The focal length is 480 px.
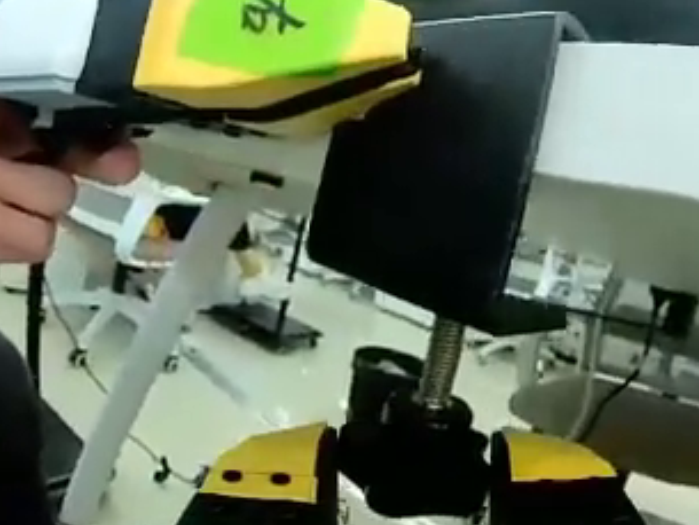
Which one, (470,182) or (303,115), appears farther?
(303,115)

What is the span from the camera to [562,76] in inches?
2.69

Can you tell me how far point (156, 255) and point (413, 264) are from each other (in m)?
1.458

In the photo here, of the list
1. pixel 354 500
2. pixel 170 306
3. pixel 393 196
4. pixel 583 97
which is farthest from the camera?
pixel 354 500

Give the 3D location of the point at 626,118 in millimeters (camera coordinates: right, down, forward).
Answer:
(41, -21, 61)

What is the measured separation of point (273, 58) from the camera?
76 mm

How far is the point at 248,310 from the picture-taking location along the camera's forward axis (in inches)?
88.40

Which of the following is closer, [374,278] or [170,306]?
[374,278]

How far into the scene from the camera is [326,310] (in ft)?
9.405

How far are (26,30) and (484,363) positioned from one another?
8.568ft

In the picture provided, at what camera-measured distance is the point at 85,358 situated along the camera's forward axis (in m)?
1.395

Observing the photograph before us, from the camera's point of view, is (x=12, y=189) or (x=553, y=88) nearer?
(x=553, y=88)

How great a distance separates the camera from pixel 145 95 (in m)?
0.085

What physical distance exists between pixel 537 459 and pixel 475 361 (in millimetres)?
2577

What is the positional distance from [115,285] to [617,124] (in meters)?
1.818

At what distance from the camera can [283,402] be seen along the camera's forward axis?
1571mm

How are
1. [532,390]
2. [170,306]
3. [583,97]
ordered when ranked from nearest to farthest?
[583,97]
[170,306]
[532,390]

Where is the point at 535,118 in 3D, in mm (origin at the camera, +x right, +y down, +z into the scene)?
(29, -22, 69)

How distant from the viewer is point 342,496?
3.627 ft

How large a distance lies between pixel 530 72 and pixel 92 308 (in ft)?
6.355

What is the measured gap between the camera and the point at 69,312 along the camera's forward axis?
1.617 m

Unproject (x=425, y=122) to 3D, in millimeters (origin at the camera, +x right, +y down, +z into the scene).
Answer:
(13, -25, 84)
